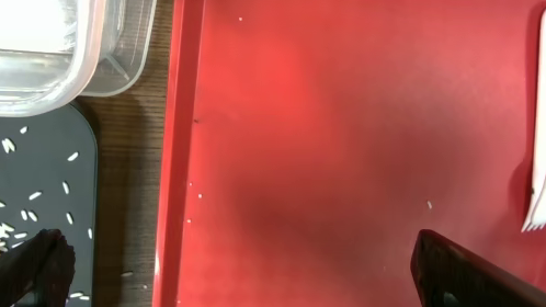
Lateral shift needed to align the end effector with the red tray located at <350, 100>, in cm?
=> Right 6.5 cm
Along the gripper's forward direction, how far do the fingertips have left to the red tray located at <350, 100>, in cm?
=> 12.8 cm
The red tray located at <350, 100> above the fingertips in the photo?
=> Yes
